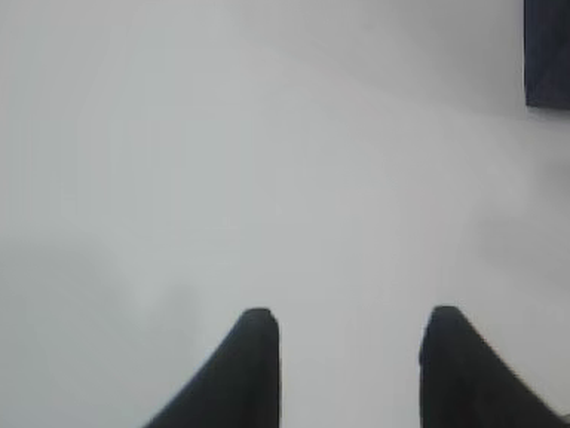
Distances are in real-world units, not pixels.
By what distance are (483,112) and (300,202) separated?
0.432ft

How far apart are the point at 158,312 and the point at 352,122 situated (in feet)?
0.55

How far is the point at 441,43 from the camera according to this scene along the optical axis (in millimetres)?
490

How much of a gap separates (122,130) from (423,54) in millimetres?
207

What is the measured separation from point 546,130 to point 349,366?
193mm

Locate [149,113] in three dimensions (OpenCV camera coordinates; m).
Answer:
(-0.090, -0.067, 0.488)

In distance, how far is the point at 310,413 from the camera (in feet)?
1.19

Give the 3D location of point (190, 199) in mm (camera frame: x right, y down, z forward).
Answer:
(-56, -9, 443)

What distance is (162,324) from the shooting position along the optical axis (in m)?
0.40

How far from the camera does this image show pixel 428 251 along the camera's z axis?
1.319ft

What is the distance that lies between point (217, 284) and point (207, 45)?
0.19m

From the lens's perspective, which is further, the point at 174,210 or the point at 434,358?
the point at 174,210

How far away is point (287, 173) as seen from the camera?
17.53 inches

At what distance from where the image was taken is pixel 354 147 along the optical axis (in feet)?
1.48

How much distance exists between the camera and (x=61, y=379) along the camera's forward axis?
389mm

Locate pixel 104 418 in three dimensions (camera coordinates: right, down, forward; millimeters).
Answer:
(-88, 99, 375)

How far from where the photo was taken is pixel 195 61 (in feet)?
1.68

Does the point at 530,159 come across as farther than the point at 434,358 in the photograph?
Yes

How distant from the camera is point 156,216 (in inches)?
17.33

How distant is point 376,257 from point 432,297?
0.04 m
